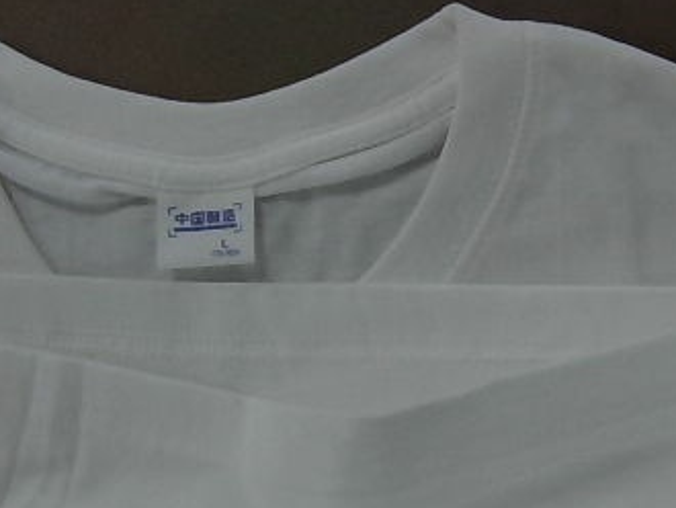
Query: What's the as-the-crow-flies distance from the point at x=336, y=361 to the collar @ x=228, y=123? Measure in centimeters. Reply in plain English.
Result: From the point at x=336, y=361 to the collar @ x=228, y=123 it is 8.0 centimeters.
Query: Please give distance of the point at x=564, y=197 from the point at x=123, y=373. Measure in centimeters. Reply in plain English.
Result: In the real scene, the point at x=564, y=197 and the point at x=123, y=373 are separated by 14.4 centimeters, point to point.
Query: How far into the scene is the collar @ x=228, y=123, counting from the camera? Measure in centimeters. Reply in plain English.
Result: The depth at the collar @ x=228, y=123 is 29.6 centimeters.
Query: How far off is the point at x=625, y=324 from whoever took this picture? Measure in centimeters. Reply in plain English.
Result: As far as I can tell, the point at x=625, y=324 is 27.3 centimeters from the camera.
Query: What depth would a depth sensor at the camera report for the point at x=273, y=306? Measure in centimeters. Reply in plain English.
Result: Relative to the camera, the point at x=273, y=306 sits at a depth of 29.3 centimeters.
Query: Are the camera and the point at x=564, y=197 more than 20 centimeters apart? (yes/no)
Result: Yes
